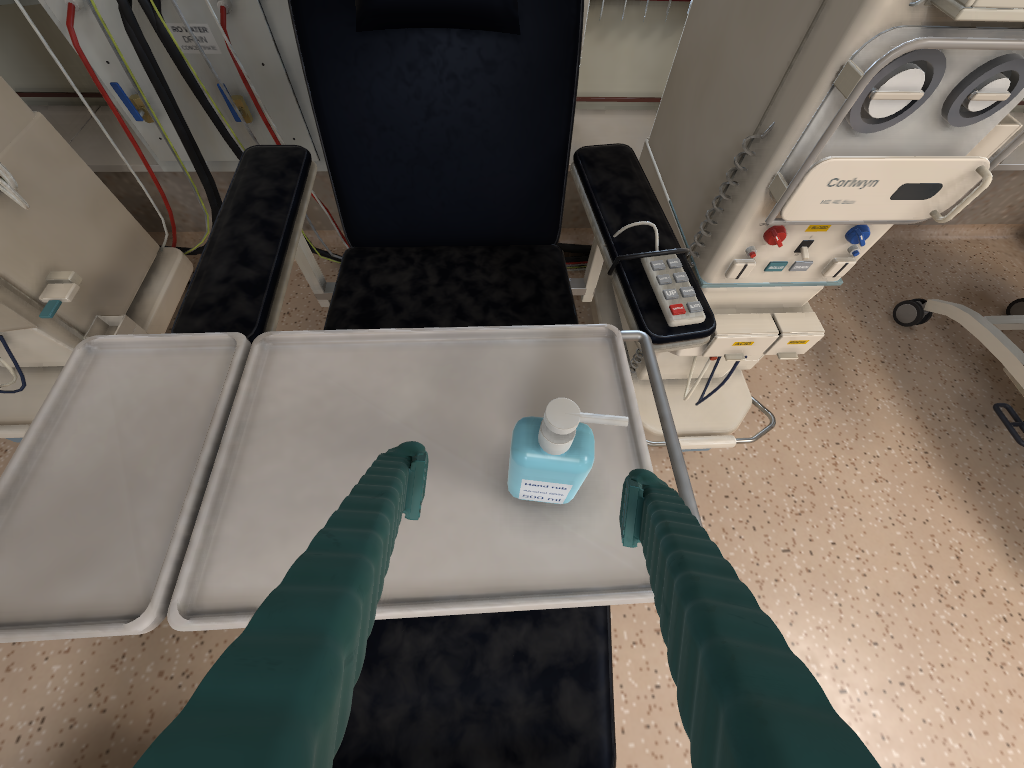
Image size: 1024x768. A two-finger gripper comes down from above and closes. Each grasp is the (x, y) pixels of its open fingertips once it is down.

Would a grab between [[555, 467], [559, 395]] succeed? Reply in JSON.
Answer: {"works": true}

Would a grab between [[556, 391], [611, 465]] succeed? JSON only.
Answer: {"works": true}

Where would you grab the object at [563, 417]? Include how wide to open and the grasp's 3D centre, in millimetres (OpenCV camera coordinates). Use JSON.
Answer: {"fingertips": [[534, 440], [623, 430]], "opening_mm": 75, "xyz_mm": [56, 42, 342]}

